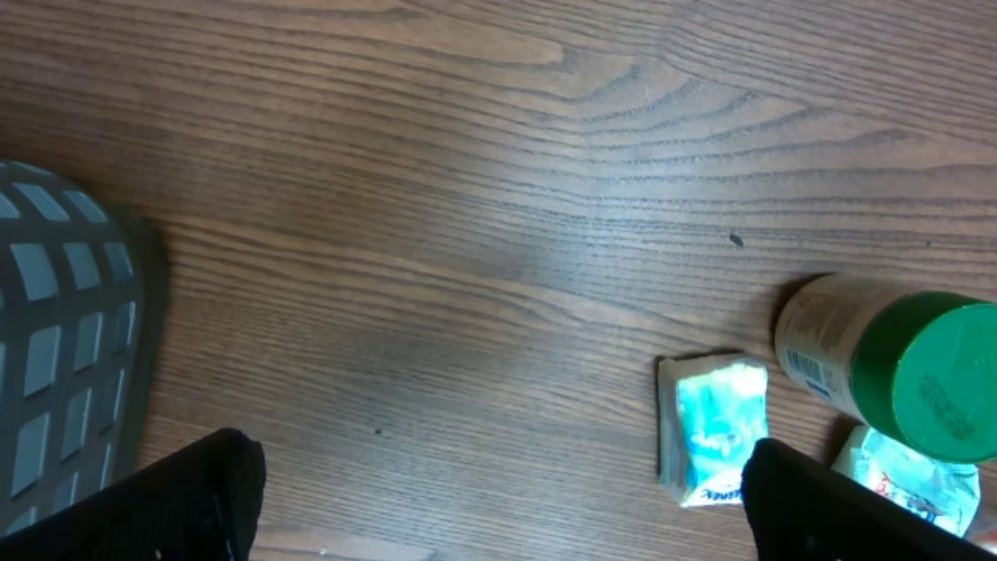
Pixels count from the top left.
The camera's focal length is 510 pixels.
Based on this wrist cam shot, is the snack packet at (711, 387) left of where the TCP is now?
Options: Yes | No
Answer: No
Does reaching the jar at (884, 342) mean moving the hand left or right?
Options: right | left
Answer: right
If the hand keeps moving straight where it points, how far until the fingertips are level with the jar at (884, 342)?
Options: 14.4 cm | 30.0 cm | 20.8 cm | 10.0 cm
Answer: 10.0 cm
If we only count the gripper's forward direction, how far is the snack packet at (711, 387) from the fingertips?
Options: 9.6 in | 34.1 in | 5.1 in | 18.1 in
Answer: 5.1 in
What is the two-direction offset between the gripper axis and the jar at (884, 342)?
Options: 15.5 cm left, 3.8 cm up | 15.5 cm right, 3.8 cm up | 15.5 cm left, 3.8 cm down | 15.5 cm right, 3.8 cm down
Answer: 15.5 cm right, 3.8 cm down
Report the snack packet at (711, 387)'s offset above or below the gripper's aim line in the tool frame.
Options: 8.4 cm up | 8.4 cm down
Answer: 8.4 cm down
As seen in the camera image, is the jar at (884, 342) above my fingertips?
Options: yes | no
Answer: yes
